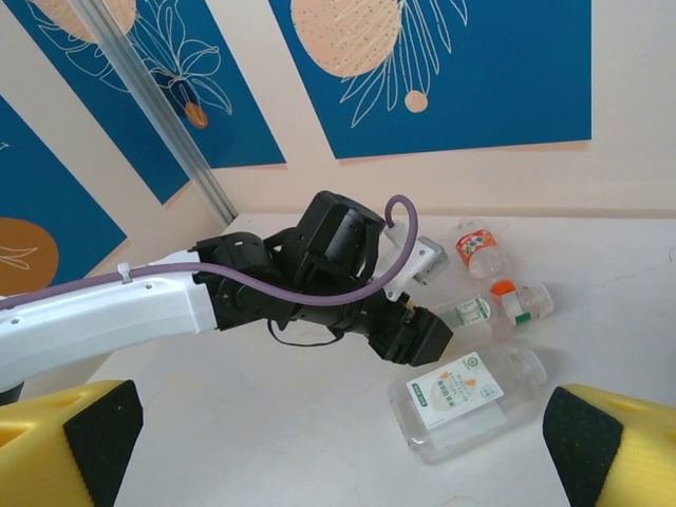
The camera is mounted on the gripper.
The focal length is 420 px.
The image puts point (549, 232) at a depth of 62 centimeters.
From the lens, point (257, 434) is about 55 centimeters away.
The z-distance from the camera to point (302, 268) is 36 centimeters.
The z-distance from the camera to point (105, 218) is 84 centimeters.
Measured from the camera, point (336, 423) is 52 centimeters away.
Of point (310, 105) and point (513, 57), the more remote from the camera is point (310, 105).
